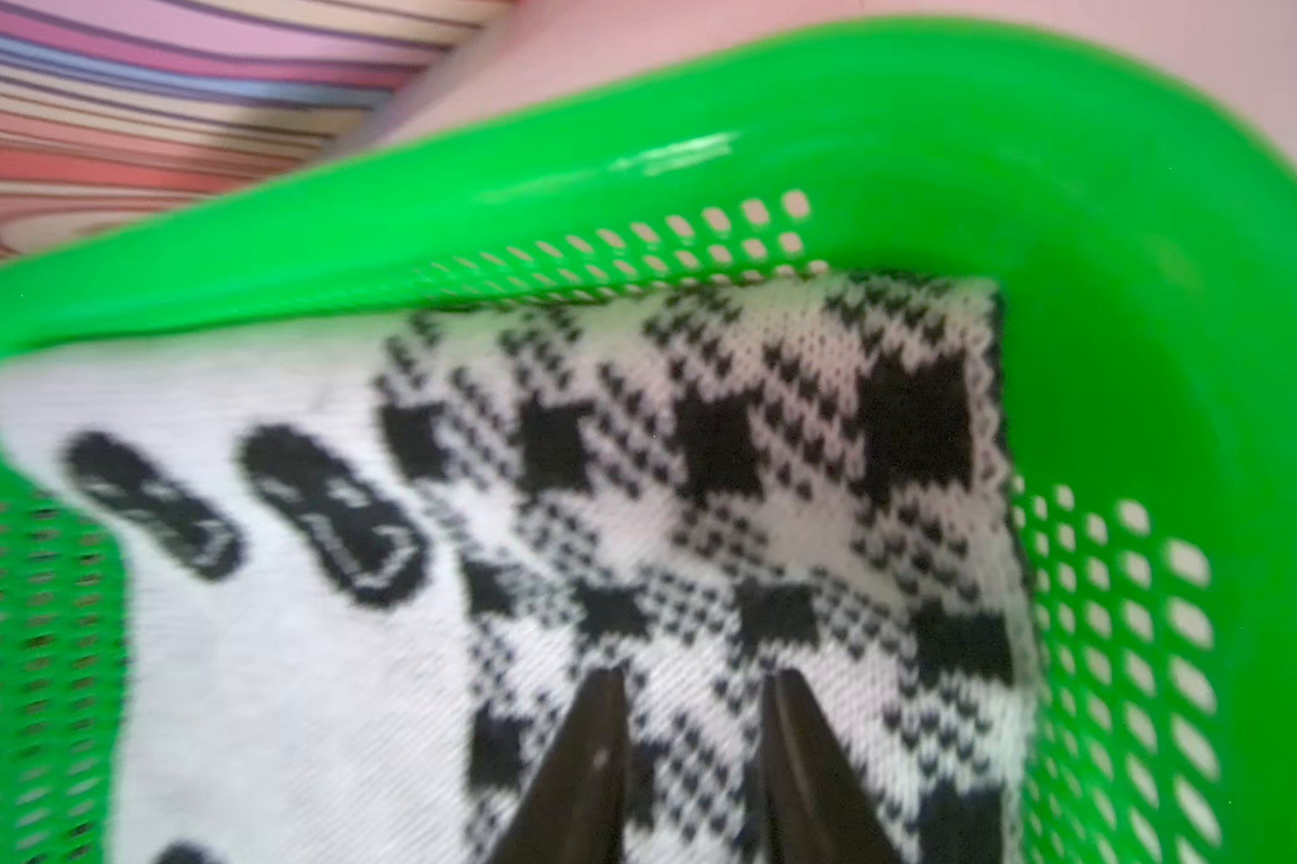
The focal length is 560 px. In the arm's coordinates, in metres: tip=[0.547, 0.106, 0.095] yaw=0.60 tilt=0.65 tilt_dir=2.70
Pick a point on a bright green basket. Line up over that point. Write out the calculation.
Bright green basket: at (1244, 522)
Spot straight below the gripper: (750, 659)
Error right in the image ≈ 0.070 m
Error up in the image ≈ 0.033 m
Image right, in the arm's axes = (cos(yaw), sin(yaw)) = (cos(0.60), sin(0.60)) = (0.825, 0.565)
Image up, in the arm's axes = (-sin(yaw), cos(yaw)) = (-0.565, 0.825)
Move = error right · image right + error up · image up = 0.070 · (0.825, 0.565) + 0.033 · (-0.565, 0.825) = (0.039, 0.067) m
Goal = tip + move = (0.547, 0.106) + (0.039, 0.067) = (0.586, 0.173) m
Distance to move = √(0.039² + 0.067²) = 0.078 m
Already lined up (within 0.02 m)? 0.078 ≥ 0.02, so no
